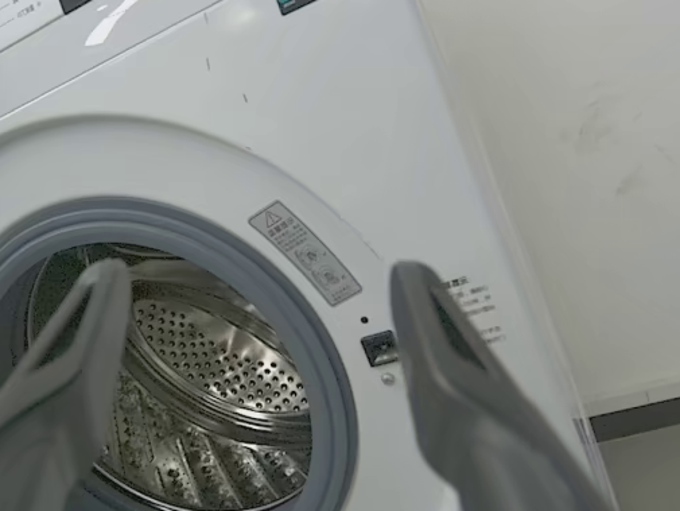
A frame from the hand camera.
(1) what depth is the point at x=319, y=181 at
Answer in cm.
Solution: about 40.9 cm
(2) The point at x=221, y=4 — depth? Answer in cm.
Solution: about 38.9 cm
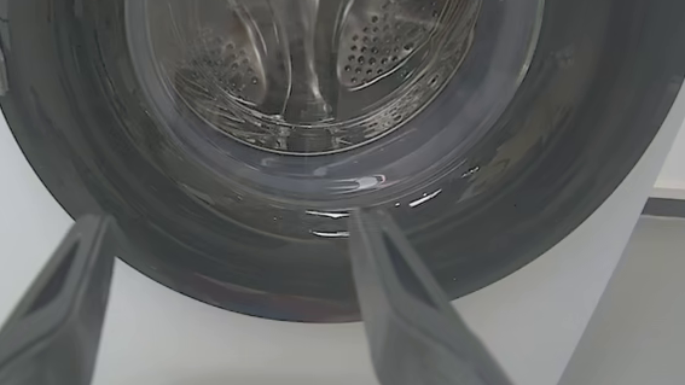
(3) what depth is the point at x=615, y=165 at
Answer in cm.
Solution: about 47.2 cm
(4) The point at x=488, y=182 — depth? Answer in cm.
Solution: about 49.1 cm
